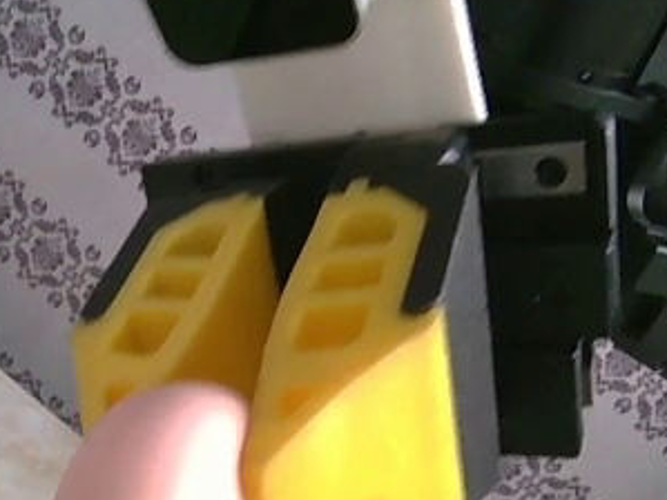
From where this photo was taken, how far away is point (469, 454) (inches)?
5.2 inches
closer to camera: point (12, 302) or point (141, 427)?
point (141, 427)
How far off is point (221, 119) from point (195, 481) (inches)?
24.7 inches
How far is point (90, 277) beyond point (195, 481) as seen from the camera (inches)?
25.4 inches
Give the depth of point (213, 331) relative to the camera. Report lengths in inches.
5.5 inches
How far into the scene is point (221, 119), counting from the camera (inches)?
28.2 inches
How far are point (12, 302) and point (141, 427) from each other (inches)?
27.6 inches
